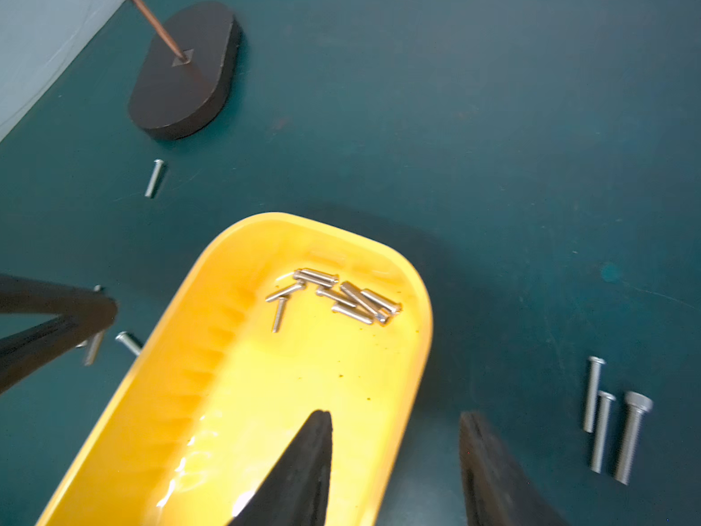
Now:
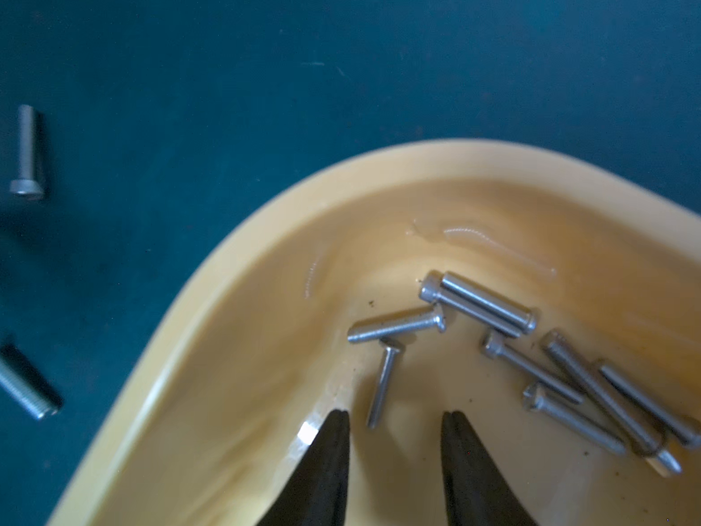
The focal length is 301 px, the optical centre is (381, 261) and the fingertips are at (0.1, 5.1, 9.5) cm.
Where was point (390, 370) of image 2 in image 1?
[282, 308]
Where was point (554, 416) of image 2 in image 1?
[344, 313]
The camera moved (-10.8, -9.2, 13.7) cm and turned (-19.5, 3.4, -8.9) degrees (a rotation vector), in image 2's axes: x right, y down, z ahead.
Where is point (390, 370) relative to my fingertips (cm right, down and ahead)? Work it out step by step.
Match in image 1: (282, 308)
Lens distortion: small
Corrected for the turn = (282, 308) rotated by (19.5, -3.4, 8.9) degrees = (262, 187)
Disparity in y = 187 - 370 = -183 px
Pixels from centre = 187 - 261 = -74 px
Depth = (focal length × move down - pixels from centre × move ahead) / disparity = (301 × (-9.2) - (-74) × 13.7) / (-183) = (-2769.2 - (-1013.8)) / (-183) = -1755.4 / (-183) = 9.6 cm
Right of the camera ≈ 0.3 cm
Down from the camera ≈ 3.2 cm
From the fingertips = (right, down, depth) - fingertips = (0.3, 3.2, 9.6) - (0.1, 5.1, 9.5) = (0.2, -1.9, 0.1) cm
If I closed now, would that point be between the fingertips? maybe
